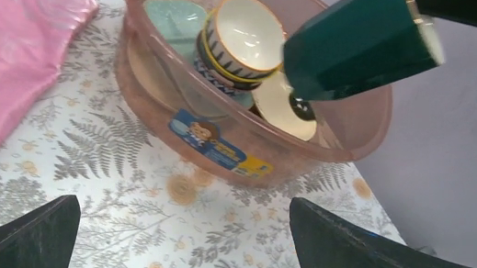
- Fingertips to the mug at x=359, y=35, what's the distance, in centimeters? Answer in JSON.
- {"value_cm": 21.4}
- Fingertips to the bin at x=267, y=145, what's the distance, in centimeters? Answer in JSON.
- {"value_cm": 27.8}
